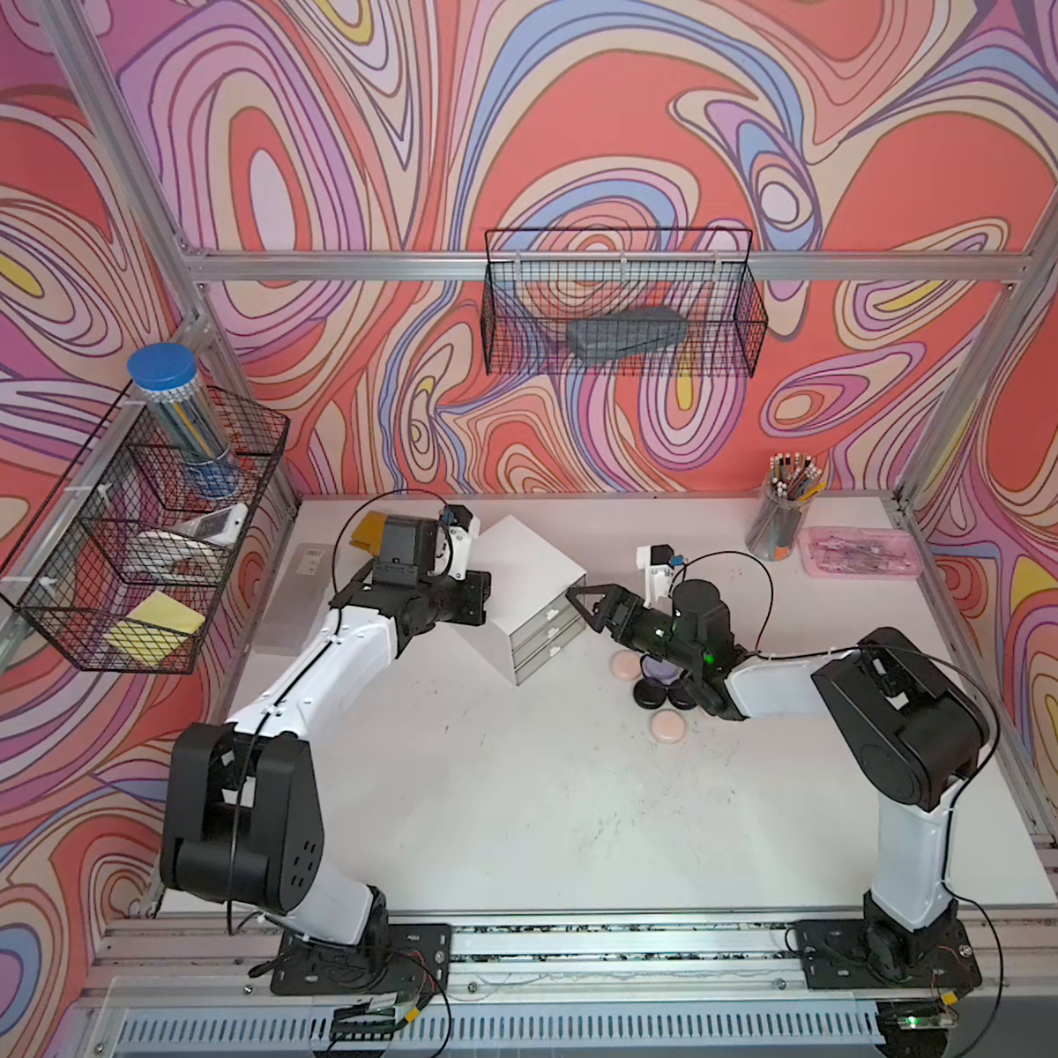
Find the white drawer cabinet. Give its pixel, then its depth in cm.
(527, 617), 88.6 cm
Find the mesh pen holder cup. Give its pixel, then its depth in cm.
(778, 524), 108.7 cm
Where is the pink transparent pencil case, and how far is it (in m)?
(831, 550), 1.133 m
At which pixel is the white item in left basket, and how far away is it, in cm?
(228, 524), 74.1 cm
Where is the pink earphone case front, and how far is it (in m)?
(664, 721), 0.928 m
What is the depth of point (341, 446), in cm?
117.1
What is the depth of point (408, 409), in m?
1.118
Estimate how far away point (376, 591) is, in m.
0.646
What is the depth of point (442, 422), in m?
1.140
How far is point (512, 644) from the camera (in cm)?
88.3
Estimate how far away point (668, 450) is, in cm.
119.2
